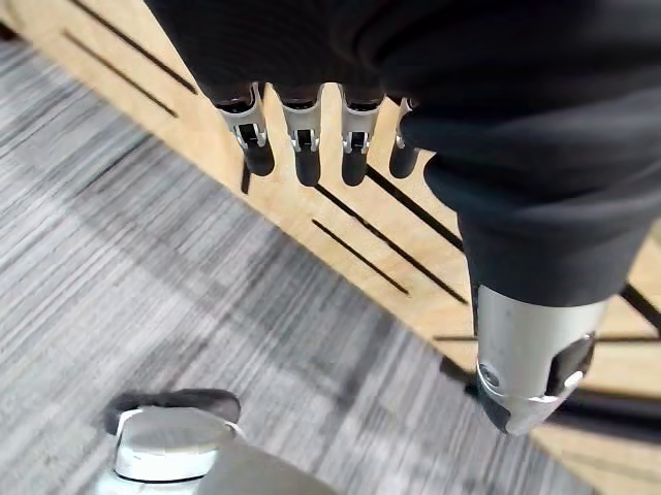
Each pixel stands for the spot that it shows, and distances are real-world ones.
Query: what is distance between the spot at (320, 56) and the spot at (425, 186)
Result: Estimated: 22.3 centimetres.
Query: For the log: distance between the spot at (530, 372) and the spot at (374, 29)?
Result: About 8.3 centimetres.
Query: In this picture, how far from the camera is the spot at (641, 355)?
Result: Roughly 21.8 centimetres from the viewpoint.
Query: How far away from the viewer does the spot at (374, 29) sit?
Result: Somewhere near 4.4 centimetres.
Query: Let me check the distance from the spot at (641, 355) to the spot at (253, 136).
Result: Straight line: 29.5 centimetres.
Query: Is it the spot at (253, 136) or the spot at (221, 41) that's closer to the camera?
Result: The spot at (221, 41), I think.
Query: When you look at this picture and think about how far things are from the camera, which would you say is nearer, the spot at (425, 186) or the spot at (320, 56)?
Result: That's the spot at (320, 56).
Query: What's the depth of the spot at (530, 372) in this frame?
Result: Maybe 7.9 centimetres.
